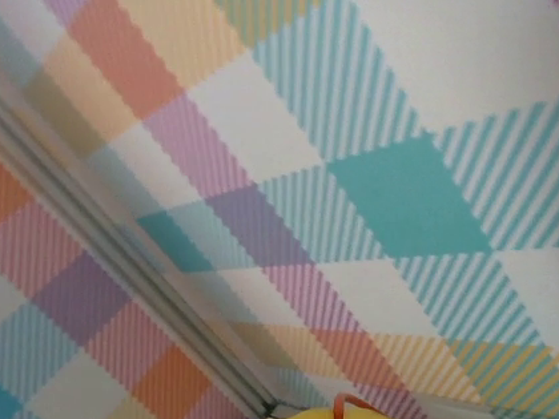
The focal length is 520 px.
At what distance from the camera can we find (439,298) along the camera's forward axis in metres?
0.371

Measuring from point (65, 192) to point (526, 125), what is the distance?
0.563m

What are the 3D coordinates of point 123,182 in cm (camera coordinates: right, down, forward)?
(-16.6, -2.8, 58.2)

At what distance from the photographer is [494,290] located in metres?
0.330

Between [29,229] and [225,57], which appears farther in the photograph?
[29,229]

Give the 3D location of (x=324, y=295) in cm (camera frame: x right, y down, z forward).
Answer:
(4.2, 8.0, 47.9)

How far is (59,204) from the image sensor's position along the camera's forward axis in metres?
0.664

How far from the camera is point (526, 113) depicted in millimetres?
238

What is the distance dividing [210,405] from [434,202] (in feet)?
1.863

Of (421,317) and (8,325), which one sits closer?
(421,317)

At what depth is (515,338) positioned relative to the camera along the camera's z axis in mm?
347

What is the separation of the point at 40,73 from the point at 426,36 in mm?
407

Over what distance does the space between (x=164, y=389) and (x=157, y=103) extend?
0.446m

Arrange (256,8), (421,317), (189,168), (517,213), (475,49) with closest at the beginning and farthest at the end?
1. (475,49)
2. (517,213)
3. (256,8)
4. (421,317)
5. (189,168)

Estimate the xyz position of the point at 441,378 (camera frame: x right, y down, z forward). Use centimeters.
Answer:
(14.4, 15.0, 44.5)

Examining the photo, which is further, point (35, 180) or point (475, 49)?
point (35, 180)

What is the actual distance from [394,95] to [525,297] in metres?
0.155

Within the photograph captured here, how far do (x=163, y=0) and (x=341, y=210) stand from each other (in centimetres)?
18.1

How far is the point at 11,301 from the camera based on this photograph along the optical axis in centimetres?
63.4

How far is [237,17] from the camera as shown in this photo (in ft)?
1.035

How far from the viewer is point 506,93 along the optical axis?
0.238 meters

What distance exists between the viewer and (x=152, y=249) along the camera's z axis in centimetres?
66.7

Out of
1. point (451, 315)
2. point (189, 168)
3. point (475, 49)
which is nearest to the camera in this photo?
point (475, 49)
